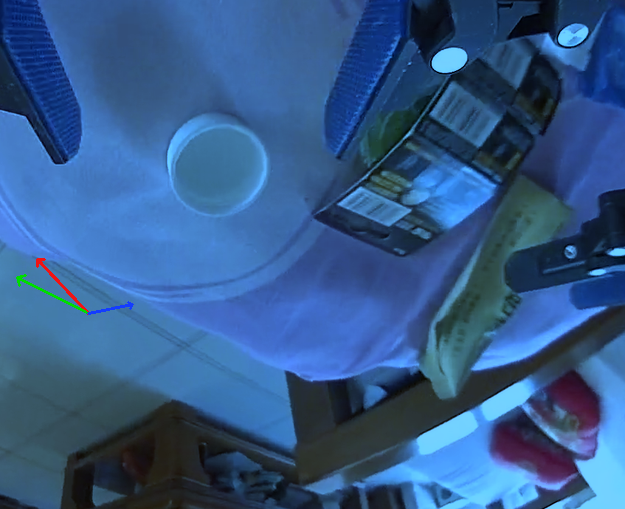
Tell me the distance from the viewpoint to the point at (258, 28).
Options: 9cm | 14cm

14cm

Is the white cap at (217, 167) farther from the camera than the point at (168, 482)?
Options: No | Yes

No

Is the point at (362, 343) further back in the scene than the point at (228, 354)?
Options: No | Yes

No

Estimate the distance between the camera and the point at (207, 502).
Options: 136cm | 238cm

136cm

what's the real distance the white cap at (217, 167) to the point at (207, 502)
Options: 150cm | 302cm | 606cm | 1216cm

150cm

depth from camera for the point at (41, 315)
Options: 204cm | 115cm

115cm

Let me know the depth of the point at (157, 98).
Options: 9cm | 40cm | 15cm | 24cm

15cm

